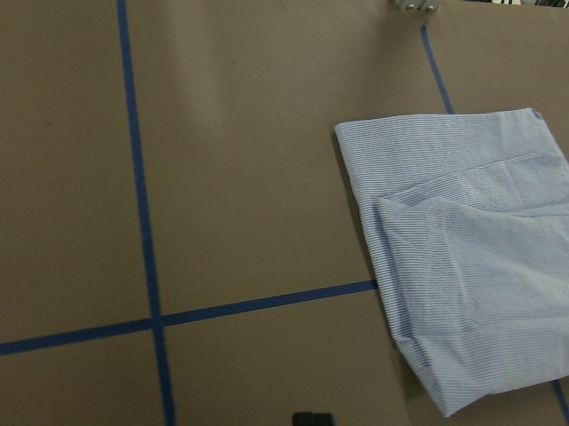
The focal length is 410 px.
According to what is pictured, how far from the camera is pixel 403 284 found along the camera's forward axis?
1.434 feet

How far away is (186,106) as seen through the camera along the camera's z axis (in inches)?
17.43

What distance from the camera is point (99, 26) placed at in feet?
1.460

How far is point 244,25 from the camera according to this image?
499mm

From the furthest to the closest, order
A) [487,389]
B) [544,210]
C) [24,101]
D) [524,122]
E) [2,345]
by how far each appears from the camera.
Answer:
1. [524,122]
2. [544,210]
3. [487,389]
4. [24,101]
5. [2,345]

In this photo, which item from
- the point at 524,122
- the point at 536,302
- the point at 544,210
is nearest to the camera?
the point at 536,302

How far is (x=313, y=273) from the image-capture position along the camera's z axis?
16.56 inches

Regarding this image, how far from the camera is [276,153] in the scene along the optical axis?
454 millimetres

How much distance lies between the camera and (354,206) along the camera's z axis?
18.04 inches

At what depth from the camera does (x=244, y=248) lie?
16.13 inches

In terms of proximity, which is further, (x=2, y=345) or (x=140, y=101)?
(x=140, y=101)

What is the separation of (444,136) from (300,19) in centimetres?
23.5

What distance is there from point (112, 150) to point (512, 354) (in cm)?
47.1

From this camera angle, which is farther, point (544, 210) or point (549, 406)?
point (544, 210)

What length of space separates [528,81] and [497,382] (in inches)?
17.23

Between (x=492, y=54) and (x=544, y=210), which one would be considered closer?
(x=544, y=210)

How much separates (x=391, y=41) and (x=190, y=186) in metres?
0.347

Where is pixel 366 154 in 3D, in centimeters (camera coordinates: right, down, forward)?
(9.5, -7.1, 48.0)

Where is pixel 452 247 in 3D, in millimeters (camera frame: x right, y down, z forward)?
(190, 36, 470)

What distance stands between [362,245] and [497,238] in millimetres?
177

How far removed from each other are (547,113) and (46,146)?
2.121 ft

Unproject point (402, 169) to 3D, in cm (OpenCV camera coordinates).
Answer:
(13.8, -5.4, 48.6)

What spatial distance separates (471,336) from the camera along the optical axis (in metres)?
0.442
